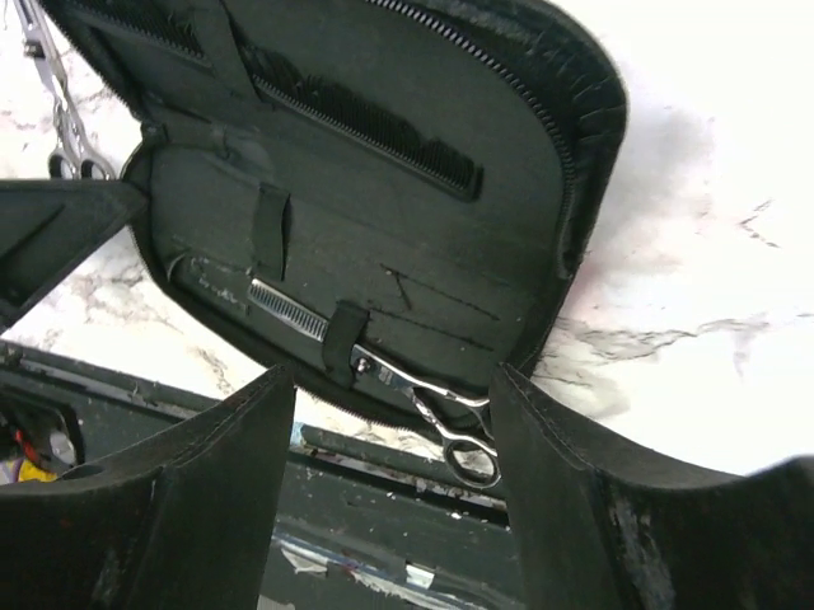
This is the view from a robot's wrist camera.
Query: Looking down from my wrist, is the strap @ 349,320 off to my left? (yes/no)
Result: yes
Query: Tell me the gap between the fingertips and the plain scissors @ 74,159.
Result: 24.5 cm
Query: How far is the strap @ 349,320 beyond where the jaws currently end, along the gripper axis?
Result: 6.0 cm
